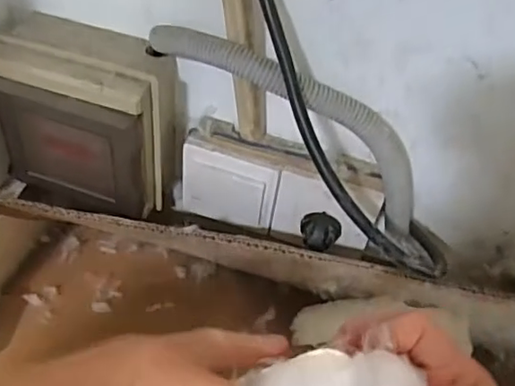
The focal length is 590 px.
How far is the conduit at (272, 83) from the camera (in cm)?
44.7
